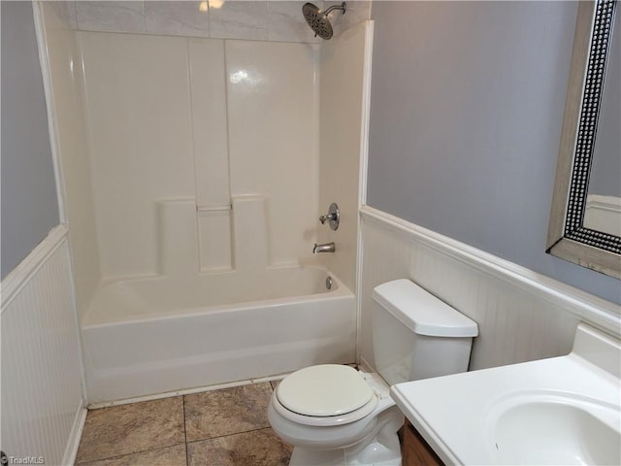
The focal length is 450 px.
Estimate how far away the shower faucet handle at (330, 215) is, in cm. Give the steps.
Endpoints: (333, 202), (333, 230)
True size ≈ 16.8 cm
Size in pixels = 230 − 202 = 28 px
Distance from the camera = focal length × true size ÷ size in pixels = 450 × 16.8 ÷ 28 = 270.0 cm
